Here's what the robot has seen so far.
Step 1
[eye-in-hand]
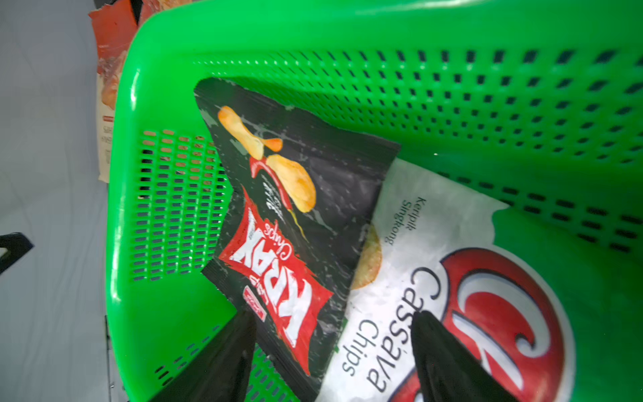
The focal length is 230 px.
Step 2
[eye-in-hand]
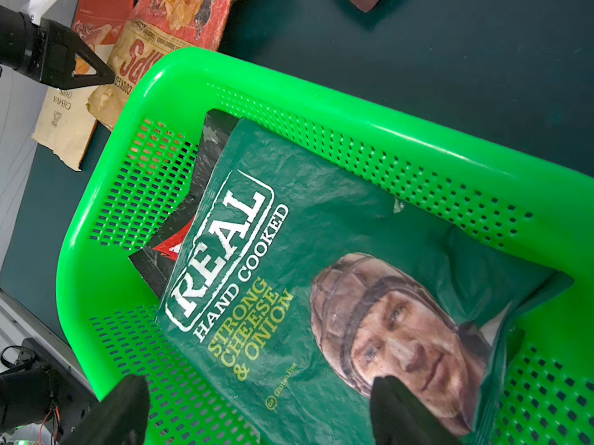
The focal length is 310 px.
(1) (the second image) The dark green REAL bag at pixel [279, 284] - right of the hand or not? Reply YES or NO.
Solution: YES
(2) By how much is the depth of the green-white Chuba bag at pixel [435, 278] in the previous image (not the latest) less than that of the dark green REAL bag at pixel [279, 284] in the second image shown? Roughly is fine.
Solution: 104 millimeters
